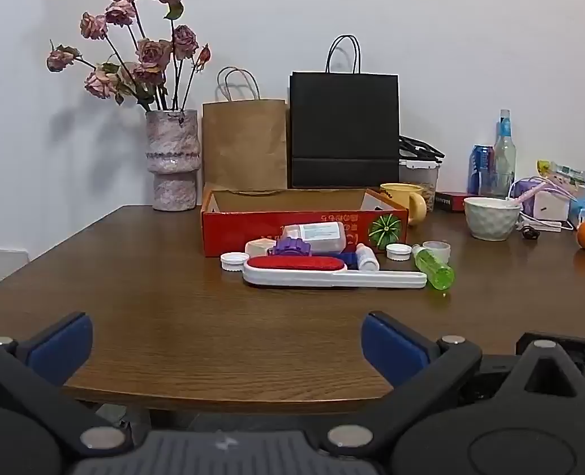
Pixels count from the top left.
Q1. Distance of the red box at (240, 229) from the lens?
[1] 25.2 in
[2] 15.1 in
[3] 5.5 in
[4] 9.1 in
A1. 1

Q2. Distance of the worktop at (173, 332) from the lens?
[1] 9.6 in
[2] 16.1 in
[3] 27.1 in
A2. 2

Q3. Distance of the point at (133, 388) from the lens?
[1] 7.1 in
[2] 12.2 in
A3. 2

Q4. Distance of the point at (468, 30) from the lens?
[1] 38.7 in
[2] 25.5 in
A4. 1

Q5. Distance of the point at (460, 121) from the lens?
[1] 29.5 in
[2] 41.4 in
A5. 2

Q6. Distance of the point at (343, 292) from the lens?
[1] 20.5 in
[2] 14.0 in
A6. 1

